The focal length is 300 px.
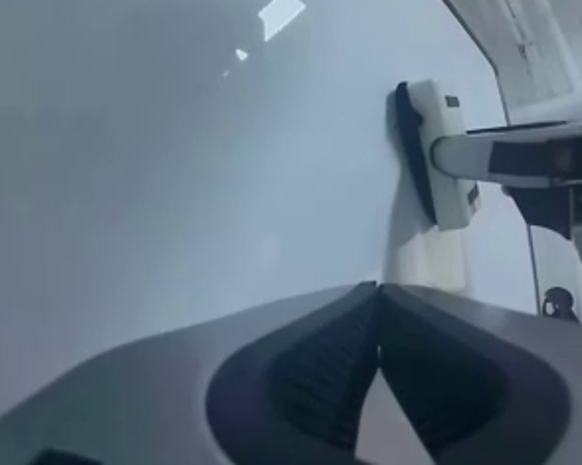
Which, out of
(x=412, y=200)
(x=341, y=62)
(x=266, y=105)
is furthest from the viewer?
(x=412, y=200)

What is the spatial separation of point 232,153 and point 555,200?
8.29 inches

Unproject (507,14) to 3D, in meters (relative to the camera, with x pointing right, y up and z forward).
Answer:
(1.314, 1.312, 1.183)

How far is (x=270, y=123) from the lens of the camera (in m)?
0.132

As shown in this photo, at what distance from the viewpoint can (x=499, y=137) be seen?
136mm

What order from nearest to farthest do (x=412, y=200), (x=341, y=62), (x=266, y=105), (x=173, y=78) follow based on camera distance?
(x=173, y=78), (x=266, y=105), (x=341, y=62), (x=412, y=200)

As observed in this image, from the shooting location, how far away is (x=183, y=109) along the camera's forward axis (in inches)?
4.28

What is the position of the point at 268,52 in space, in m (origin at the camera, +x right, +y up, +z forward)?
(-0.015, 0.086, 0.131)

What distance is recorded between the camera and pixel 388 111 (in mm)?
193

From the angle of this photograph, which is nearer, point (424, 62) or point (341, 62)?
point (341, 62)

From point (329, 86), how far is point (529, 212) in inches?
7.14

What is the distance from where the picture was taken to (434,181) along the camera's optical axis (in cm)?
18.8

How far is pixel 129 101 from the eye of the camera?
9.7 centimetres

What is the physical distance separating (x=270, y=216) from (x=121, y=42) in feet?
0.292

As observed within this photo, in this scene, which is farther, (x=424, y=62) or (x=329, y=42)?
(x=424, y=62)

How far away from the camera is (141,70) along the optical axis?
98mm

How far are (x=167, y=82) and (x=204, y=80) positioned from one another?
0.016 meters

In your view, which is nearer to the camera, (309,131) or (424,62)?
(309,131)

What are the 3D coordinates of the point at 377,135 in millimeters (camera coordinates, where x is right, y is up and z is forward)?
(54, 62, 181)

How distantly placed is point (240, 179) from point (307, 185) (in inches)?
1.42

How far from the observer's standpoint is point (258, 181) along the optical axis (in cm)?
12.9

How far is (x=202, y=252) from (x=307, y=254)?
0.050m

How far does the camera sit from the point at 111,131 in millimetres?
94
